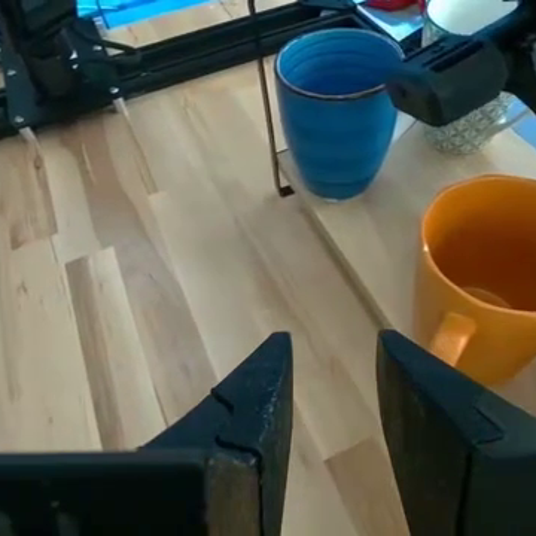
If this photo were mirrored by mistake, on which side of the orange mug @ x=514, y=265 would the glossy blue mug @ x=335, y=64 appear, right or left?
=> right
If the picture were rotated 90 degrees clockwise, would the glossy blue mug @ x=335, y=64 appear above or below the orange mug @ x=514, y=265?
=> above
